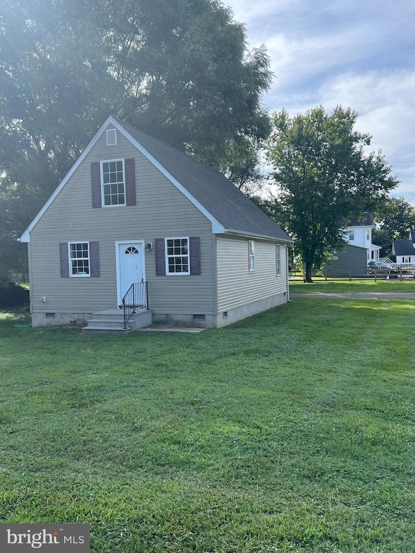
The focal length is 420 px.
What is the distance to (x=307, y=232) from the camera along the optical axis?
3431cm

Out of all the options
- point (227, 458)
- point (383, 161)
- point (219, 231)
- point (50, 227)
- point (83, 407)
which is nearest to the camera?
point (227, 458)

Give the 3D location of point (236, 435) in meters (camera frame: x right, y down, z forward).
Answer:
(0.32, 1.73, 4.55)

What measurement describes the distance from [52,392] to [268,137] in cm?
2126

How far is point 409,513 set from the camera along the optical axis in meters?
3.14

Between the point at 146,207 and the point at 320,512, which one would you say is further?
the point at 146,207

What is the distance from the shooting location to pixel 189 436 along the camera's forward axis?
178 inches

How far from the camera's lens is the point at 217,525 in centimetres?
303

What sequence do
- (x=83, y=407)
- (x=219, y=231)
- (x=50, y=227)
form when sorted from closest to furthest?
(x=83, y=407), (x=219, y=231), (x=50, y=227)

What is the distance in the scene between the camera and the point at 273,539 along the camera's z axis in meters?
2.88

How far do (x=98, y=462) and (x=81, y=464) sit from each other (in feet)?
0.51

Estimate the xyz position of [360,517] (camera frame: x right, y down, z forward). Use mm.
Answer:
(1133, 1785, 3094)

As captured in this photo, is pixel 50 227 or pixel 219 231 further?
pixel 50 227

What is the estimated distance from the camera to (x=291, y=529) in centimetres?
296

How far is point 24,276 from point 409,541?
30.0 metres

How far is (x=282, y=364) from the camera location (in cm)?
779

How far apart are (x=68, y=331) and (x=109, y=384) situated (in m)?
6.75

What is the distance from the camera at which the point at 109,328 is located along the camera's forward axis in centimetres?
1208

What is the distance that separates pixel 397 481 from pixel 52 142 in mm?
19670

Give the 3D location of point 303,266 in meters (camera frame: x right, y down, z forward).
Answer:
(8.87, -0.90, 38.66)

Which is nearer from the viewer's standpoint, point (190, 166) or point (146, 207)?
point (146, 207)

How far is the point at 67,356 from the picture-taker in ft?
29.9

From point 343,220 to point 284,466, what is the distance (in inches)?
1392
